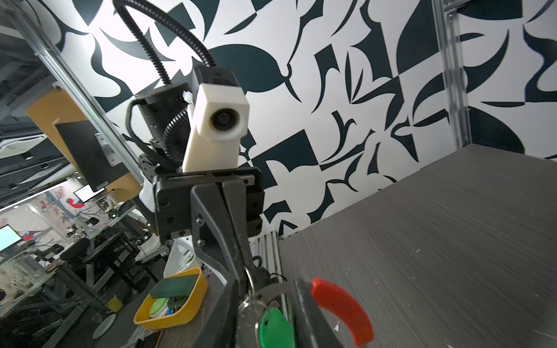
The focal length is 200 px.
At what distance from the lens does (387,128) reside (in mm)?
669

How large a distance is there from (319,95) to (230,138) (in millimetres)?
559

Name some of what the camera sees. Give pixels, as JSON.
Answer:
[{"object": "green key", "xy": [276, 327]}]

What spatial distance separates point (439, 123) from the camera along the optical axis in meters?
0.670

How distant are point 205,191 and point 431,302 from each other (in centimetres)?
46.1

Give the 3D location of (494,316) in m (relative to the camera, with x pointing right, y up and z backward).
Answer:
(0.363, -0.207, -0.310)

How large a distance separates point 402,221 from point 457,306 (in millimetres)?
214

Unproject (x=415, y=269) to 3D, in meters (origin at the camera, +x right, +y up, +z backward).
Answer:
(0.323, -0.188, -0.418)

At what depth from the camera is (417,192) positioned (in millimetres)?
583

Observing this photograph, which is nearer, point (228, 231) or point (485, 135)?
point (228, 231)

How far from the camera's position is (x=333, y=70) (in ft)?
1.966

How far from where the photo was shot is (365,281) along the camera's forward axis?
1.478 ft

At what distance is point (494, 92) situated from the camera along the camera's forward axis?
0.539 metres

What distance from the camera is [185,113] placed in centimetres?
19.5

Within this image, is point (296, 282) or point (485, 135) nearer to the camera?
point (296, 282)

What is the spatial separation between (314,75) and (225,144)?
53.8cm

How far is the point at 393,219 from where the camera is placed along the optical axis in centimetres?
54.5

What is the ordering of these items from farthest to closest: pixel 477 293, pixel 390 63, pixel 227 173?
pixel 390 63 > pixel 477 293 > pixel 227 173
